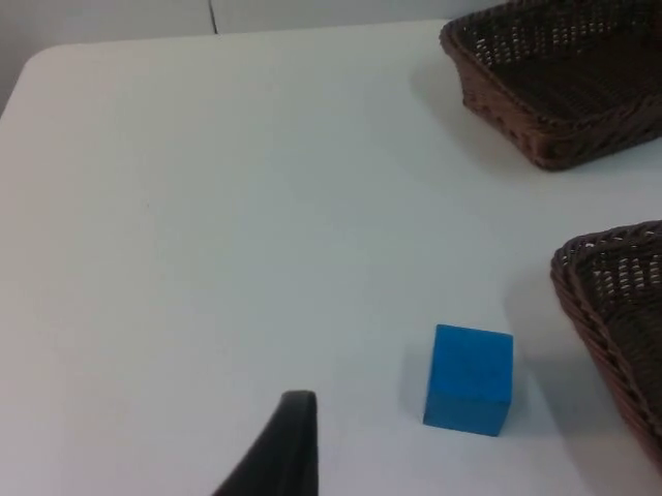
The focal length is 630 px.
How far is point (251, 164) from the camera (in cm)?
59.2
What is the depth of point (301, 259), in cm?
51.5
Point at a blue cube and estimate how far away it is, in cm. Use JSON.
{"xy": [470, 386], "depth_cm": 38.4}
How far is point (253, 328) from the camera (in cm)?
47.4
